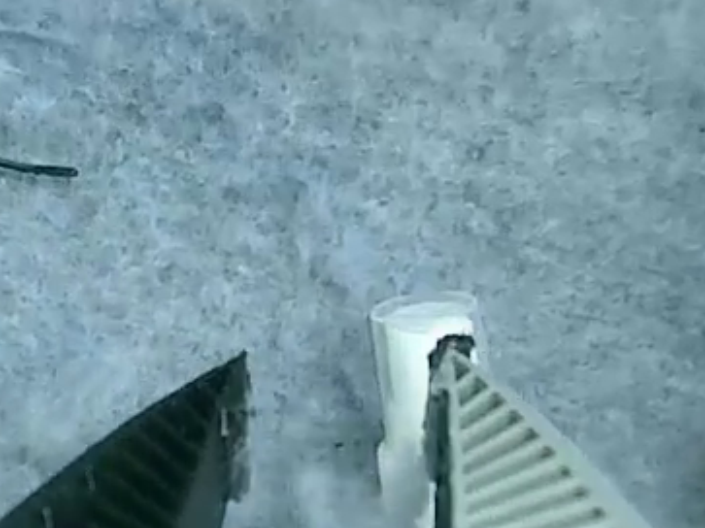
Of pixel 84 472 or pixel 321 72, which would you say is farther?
pixel 321 72

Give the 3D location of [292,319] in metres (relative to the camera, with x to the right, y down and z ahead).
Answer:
(-0.010, 0.010, 0.152)

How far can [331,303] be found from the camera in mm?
151

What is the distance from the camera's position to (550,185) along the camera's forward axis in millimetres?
150

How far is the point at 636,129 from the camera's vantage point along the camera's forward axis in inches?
5.87

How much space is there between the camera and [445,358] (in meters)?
0.133

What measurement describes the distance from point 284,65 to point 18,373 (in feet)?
0.232

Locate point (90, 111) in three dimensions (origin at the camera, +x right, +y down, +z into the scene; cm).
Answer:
(-4.3, -2.5, 14.2)

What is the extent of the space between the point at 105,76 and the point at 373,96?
1.74 inches

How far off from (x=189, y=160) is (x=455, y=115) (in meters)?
0.045

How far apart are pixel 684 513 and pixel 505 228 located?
6.2 cm

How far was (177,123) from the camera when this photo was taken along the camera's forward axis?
14.3 cm

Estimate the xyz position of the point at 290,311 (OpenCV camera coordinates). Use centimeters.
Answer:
(-1.1, 0.8, 15.1)

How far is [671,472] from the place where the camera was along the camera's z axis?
0.534 feet

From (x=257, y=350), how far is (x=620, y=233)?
65 mm

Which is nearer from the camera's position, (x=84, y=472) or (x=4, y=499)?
(x=84, y=472)

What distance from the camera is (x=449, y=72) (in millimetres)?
144

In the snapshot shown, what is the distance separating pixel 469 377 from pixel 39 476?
0.267 feet

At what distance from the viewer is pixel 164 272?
0.148m

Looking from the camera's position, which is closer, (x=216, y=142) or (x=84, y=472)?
(x=84, y=472)

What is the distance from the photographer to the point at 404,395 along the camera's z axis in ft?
0.477
